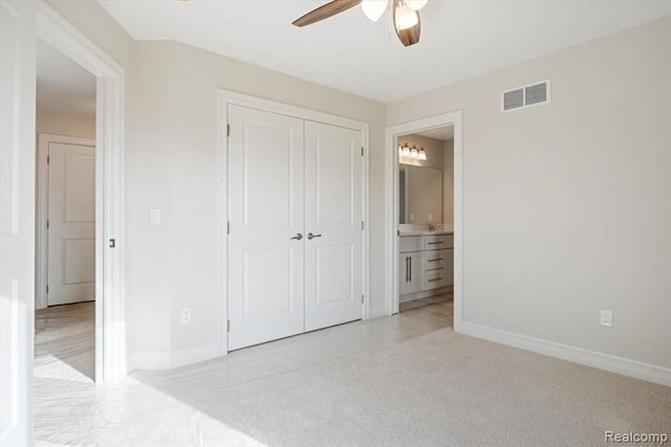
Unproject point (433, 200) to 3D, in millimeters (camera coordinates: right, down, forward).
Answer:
(1508, -355, 5910)

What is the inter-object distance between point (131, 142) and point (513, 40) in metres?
2.80

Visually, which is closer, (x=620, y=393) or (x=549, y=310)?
(x=620, y=393)

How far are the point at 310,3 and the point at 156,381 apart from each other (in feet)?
8.42

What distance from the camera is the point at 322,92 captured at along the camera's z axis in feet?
12.1

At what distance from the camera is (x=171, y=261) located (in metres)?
2.72

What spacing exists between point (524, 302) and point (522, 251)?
1.36 ft

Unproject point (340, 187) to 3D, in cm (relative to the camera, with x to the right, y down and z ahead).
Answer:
(5, -36, 384)

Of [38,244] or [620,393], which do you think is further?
[38,244]

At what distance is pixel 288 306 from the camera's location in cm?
345

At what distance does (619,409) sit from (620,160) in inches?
62.8

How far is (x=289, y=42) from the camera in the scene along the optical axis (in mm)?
2805

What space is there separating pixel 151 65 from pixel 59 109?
2.63 metres

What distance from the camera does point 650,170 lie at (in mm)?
2502

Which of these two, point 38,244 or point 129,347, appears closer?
point 129,347

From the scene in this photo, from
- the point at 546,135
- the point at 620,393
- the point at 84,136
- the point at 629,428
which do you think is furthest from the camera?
the point at 84,136

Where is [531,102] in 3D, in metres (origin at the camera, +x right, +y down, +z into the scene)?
(1.58, -0.98, 3.10)

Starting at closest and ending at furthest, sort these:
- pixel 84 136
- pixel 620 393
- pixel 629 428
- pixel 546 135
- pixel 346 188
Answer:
1. pixel 629 428
2. pixel 620 393
3. pixel 546 135
4. pixel 346 188
5. pixel 84 136

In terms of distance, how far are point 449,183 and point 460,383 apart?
4.04m

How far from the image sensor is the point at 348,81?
3586 millimetres

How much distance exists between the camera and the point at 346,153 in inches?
153

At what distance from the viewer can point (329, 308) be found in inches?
149

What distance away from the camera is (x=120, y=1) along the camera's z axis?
2242 mm
